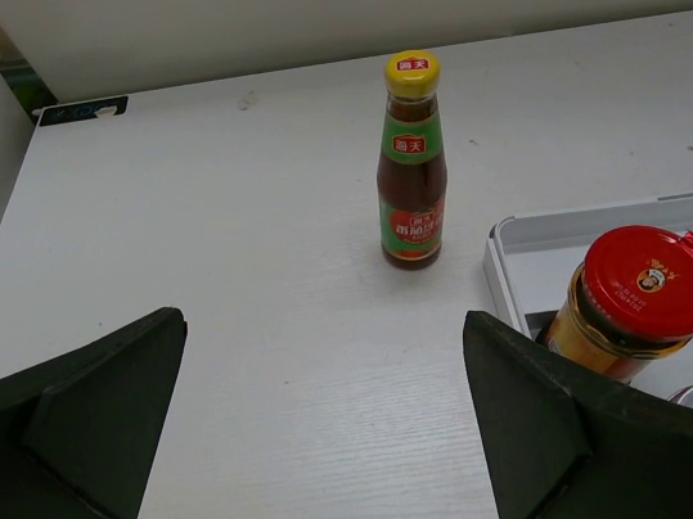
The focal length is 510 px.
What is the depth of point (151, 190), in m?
0.533
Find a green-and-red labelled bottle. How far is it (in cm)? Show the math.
Location: (413, 176)
Edge pixels: (379, 159), (444, 159)
Size in pixels = 444 - 379 = 65 px
Physical size ≈ 4.4 cm
Depth = focal length * physical size / size in pixels = 510 * 4.4 / 65 = 34.5 cm
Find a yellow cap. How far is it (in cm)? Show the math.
Location: (413, 70)
Edge pixels: (386, 74), (439, 74)
Size in pixels = 439 - 386 = 53 px
Physical size ≈ 3.1 cm
Depth = focal length * physical size / size in pixels = 510 * 3.1 / 53 = 29.8 cm
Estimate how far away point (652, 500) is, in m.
0.058
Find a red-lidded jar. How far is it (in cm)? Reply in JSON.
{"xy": [644, 290], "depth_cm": 25.1}
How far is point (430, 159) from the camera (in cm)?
34.2
